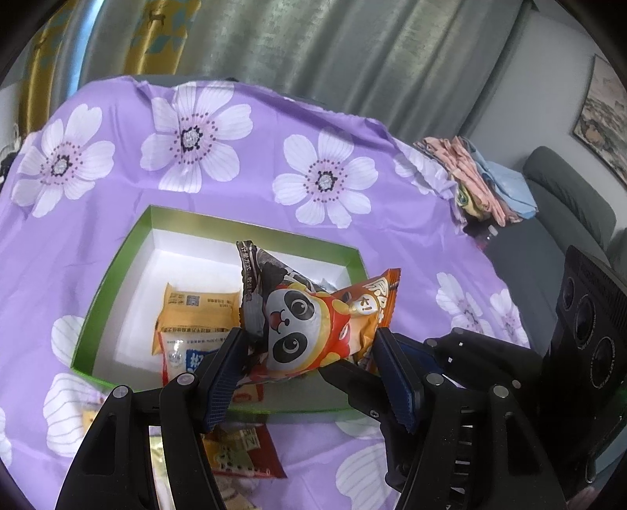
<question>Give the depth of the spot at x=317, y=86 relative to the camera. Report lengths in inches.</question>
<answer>Looks like 29.4 inches.</answer>
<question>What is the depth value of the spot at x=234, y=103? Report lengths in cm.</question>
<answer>Its depth is about 36.5 centimeters.</answer>
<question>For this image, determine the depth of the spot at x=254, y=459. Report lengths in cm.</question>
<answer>13.7 centimeters.</answer>
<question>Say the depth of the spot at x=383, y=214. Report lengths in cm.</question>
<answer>Close to 54.2 centimeters.</answer>
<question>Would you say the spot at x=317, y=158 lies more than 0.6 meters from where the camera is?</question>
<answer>No</answer>
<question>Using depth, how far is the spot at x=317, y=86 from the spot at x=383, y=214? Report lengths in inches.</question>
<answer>The distance is about 24.9 inches.</answer>
